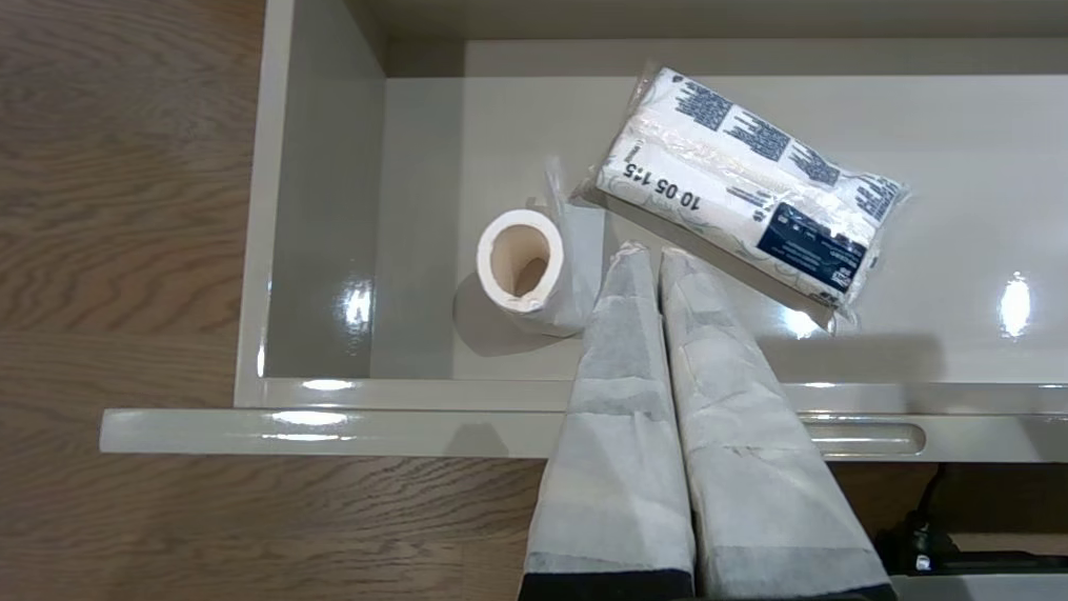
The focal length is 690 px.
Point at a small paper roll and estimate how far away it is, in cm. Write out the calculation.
Pixel: (520, 252)
Opposite edges: (484, 290), (566, 265)
Size in pixels = sqrt((566 - 484)^2 + (290 - 265)^2) = 86 px
True size ≈ 4.9 cm
Depth = focal length * true size / size in pixels = 690 * 4.9 / 86 = 39.3 cm
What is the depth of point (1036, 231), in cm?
50.3
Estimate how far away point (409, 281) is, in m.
0.503
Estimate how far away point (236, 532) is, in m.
0.866
